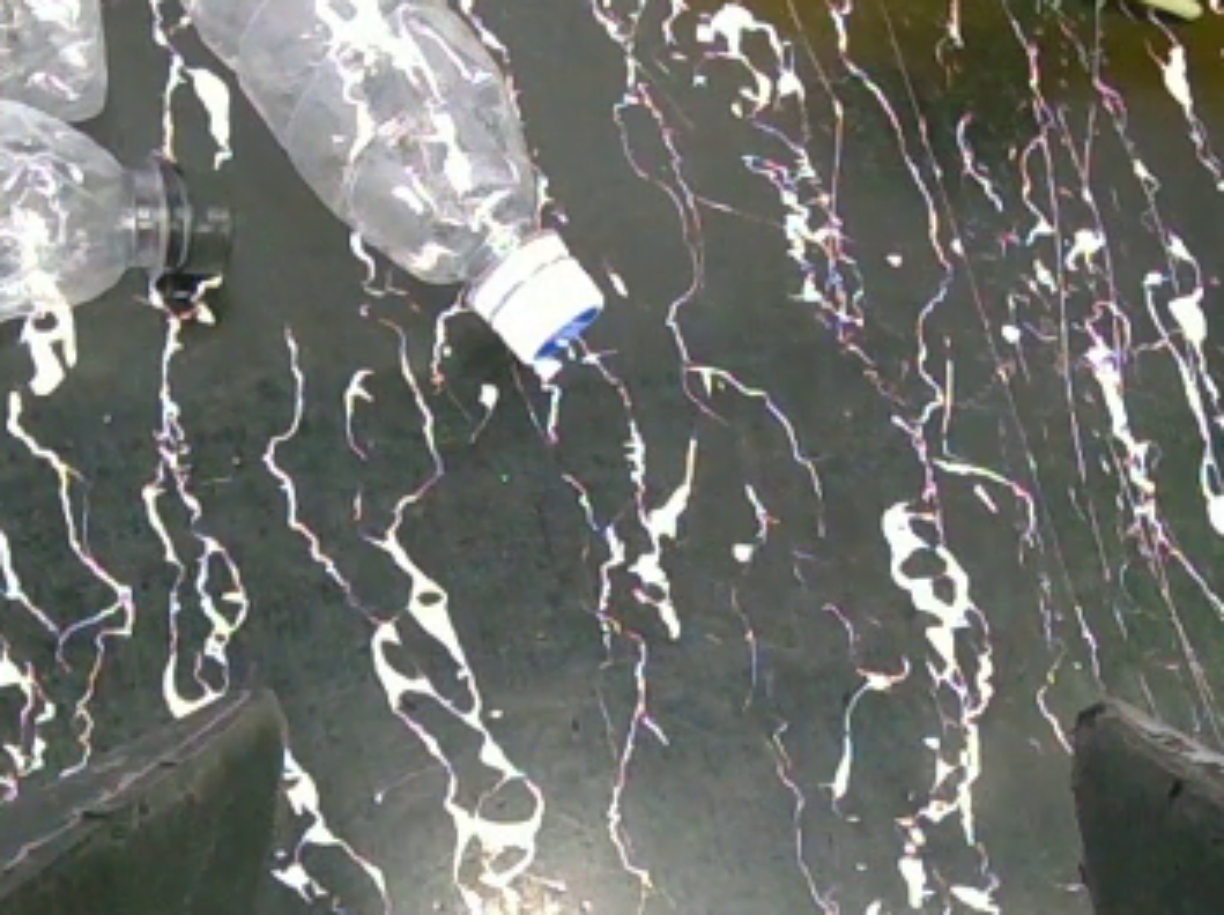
Q: Tell me how wide the white cap at pixel (539, 296) is. Tell me briefly.
A: Approximately 3 centimeters.
Q: Need depth of the white cap at pixel (539, 296) from the camera. Tell me briefly.
A: Around 37 centimeters.
